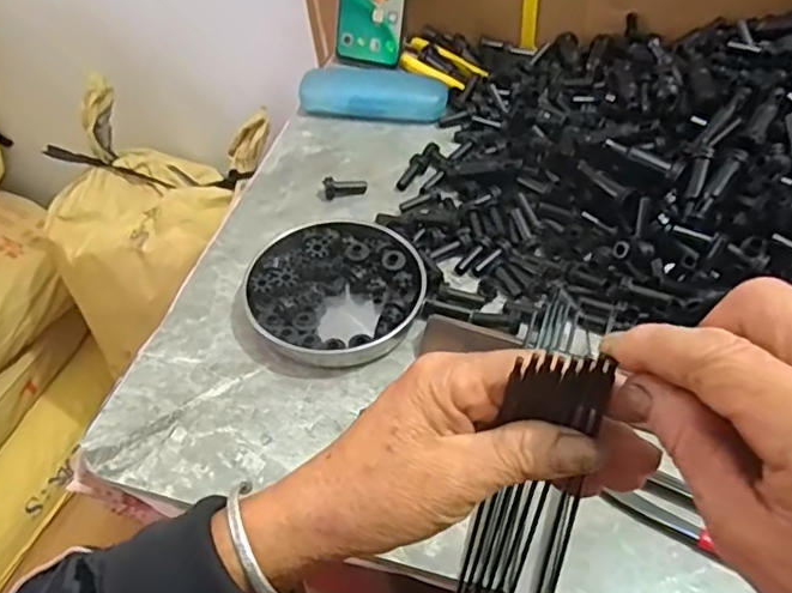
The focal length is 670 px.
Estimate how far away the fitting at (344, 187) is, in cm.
61.7
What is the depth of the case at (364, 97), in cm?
67.8
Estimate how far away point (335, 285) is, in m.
0.52
